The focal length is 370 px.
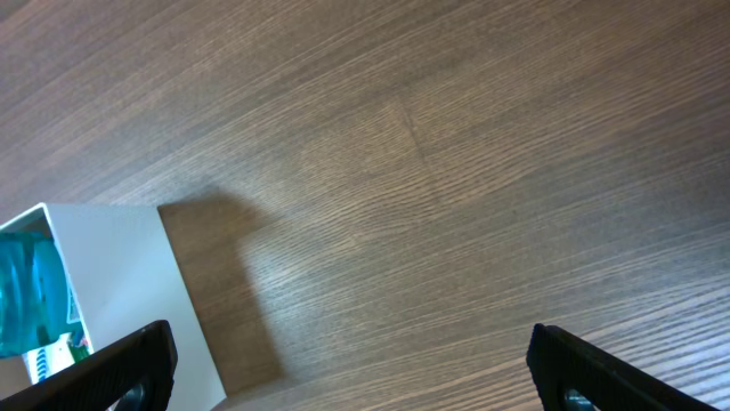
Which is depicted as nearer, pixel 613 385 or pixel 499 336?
pixel 613 385

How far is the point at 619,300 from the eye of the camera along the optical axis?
25.9 centimetres

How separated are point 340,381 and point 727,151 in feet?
1.067

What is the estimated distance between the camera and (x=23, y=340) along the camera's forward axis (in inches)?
8.84

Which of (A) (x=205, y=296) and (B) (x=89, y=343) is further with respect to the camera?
(A) (x=205, y=296)

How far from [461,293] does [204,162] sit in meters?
0.250

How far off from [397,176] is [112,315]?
229 millimetres

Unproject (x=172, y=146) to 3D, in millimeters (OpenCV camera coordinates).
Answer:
(-177, -54, 345)

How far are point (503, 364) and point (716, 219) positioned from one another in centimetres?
17.5

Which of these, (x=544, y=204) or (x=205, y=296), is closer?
(x=544, y=204)

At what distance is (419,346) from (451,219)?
0.102 m

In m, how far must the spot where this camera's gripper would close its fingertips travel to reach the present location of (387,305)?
0.207

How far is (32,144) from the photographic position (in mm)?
384

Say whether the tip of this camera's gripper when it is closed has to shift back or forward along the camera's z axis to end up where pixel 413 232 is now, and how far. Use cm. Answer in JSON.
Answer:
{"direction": "forward", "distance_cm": 19.8}

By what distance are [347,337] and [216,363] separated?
0.410 ft

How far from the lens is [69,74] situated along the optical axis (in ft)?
1.234

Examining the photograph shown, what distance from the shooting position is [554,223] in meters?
0.271

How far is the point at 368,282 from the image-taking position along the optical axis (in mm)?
299

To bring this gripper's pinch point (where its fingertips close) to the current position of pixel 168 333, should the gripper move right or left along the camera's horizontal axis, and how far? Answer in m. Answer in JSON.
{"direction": "left", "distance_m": 0.047}

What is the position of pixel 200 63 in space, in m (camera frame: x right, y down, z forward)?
(-0.150, -0.131, 0.342)

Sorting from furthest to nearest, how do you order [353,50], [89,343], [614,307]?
1. [353,50]
2. [614,307]
3. [89,343]

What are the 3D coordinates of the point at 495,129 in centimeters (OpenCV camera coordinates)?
(10.2, -5.7, 28.2)

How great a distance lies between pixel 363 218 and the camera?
0.302 m

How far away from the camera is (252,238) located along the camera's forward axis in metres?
0.324

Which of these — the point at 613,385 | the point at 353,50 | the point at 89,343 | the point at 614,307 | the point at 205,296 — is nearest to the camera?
the point at 613,385

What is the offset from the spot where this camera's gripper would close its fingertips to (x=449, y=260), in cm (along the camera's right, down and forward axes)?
(6.8, 0.9, 19.1)

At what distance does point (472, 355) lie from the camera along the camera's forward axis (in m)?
0.280
